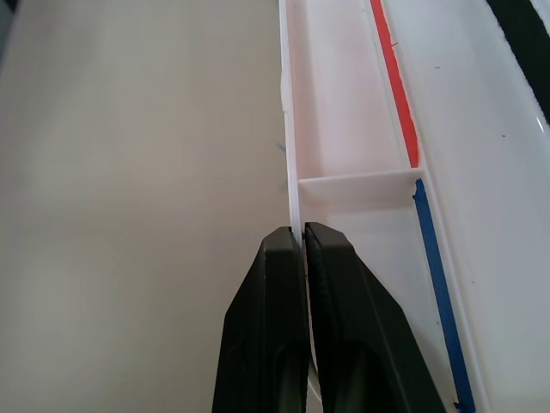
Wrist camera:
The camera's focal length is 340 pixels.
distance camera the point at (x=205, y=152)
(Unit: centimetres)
15.8 centimetres from the camera.
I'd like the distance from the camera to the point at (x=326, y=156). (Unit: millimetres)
127 millimetres or so.
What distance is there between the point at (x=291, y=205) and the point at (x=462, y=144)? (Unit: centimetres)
My estimate is 6.5 centimetres.
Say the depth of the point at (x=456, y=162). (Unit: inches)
I'd say 4.5 inches.
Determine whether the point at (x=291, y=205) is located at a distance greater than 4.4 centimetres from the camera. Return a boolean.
True
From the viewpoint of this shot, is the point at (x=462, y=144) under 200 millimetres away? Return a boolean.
True
